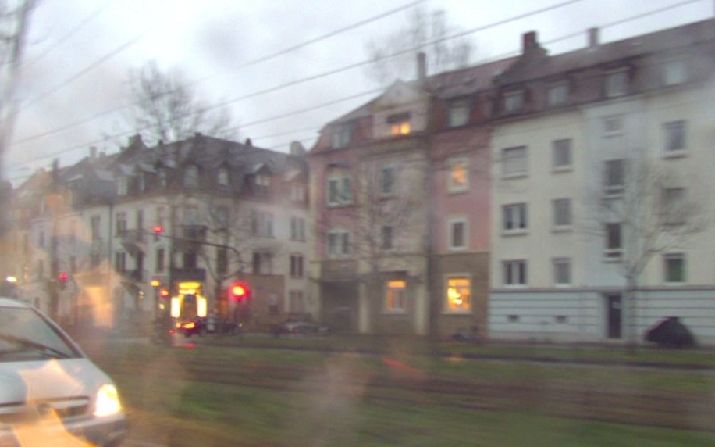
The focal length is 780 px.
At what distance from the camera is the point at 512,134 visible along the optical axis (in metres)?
43.9

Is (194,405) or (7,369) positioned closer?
(7,369)

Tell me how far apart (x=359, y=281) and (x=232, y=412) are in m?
41.8

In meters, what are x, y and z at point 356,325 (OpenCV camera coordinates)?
(-0.08, 6.64, 51.66)

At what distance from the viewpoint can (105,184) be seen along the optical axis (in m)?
75.4

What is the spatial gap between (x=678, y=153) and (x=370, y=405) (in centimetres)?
3143

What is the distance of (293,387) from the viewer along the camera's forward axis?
13.5 meters

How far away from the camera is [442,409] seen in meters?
10.2

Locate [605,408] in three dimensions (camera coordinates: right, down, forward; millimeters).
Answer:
(3269, 2360, 10010)

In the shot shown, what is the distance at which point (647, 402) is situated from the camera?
1079 cm

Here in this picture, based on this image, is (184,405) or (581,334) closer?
(184,405)

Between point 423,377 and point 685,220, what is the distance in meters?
25.4

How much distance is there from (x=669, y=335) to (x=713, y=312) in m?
2.19

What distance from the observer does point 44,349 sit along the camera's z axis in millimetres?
7133

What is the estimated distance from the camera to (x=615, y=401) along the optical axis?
35.8ft

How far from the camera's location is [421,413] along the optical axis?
952 cm

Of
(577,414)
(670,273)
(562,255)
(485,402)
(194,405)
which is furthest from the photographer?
(562,255)

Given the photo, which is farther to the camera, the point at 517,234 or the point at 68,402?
the point at 517,234

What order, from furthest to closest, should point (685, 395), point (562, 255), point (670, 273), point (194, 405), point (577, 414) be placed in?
1. point (562, 255)
2. point (670, 273)
3. point (685, 395)
4. point (194, 405)
5. point (577, 414)

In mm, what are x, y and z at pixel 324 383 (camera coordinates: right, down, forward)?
(-611, 2859, 14145)

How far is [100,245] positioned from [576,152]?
1932 inches

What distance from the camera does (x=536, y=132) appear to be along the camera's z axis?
1690 inches

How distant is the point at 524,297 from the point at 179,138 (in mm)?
21324
